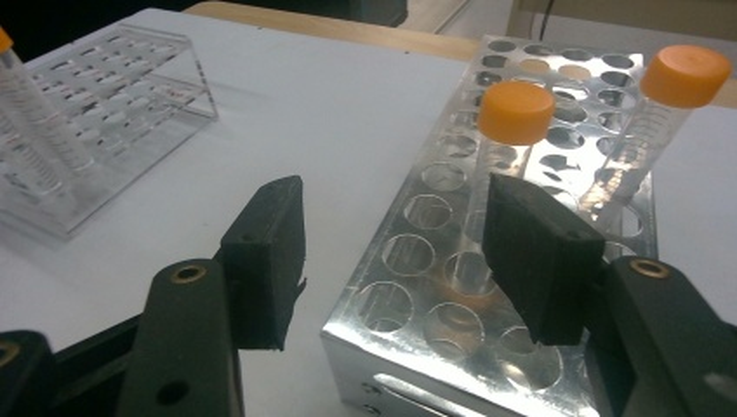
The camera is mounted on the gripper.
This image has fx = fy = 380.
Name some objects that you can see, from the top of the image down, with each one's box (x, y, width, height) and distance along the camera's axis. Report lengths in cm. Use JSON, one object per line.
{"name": "orange-capped test tube", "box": [0, 28, 94, 147], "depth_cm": 21.3}
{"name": "metal test tube rack", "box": [322, 36, 335, 379], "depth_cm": 12.2}
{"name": "orange-capped test tube", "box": [579, 45, 153, 188], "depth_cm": 11.7}
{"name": "orange-capped test tube", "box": [464, 80, 90, 160], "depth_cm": 10.7}

